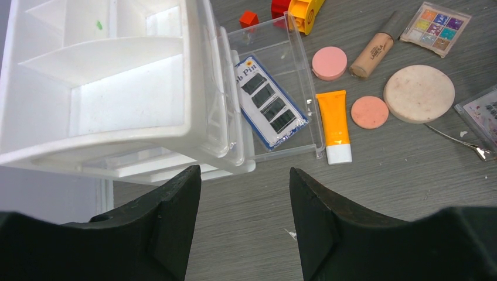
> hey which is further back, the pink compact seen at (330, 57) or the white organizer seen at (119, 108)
That would be the pink compact.
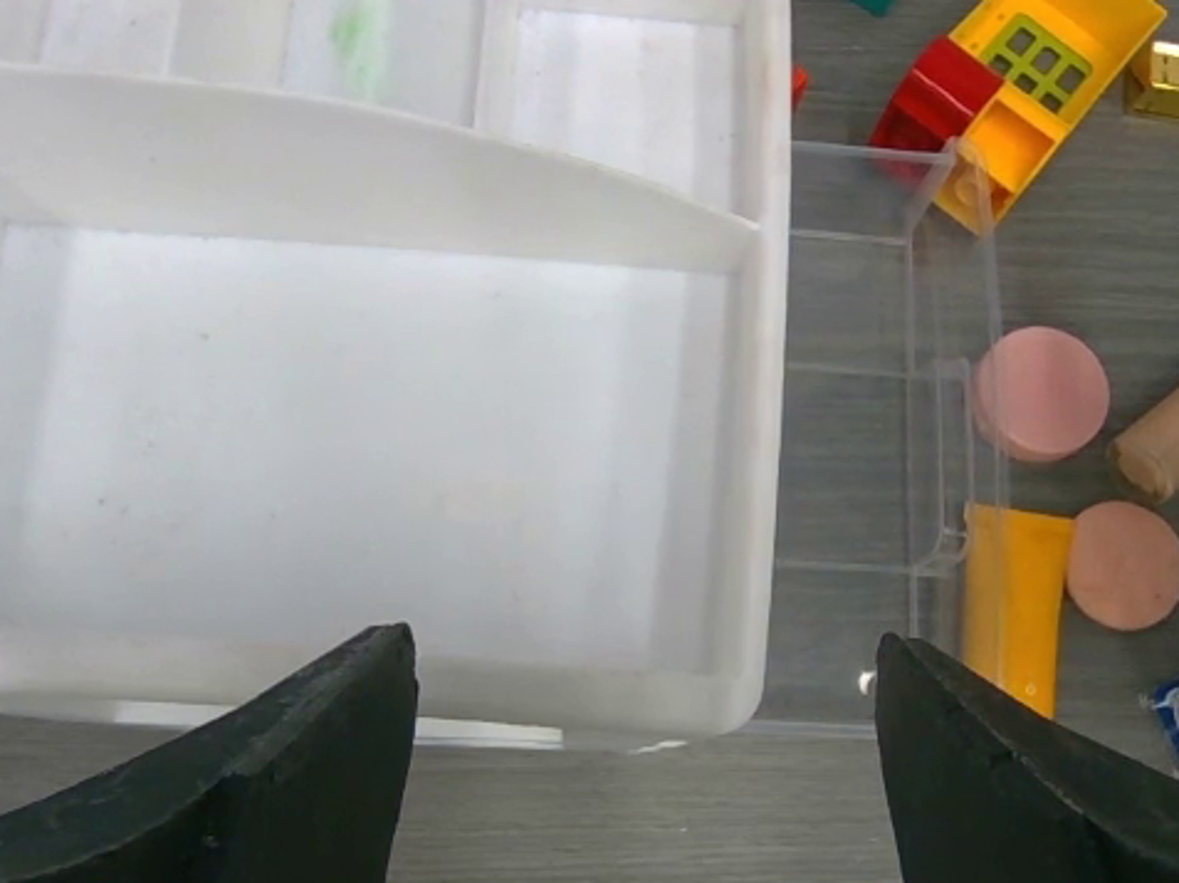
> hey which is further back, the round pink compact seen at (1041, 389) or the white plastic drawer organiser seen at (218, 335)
That would be the round pink compact.
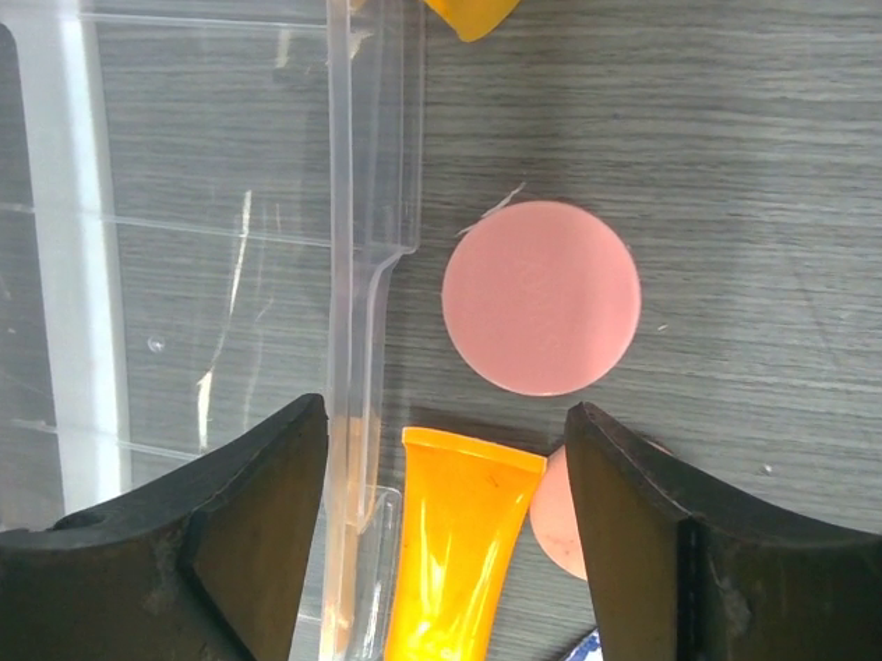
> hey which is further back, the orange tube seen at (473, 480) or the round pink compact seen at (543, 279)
That would be the orange tube.
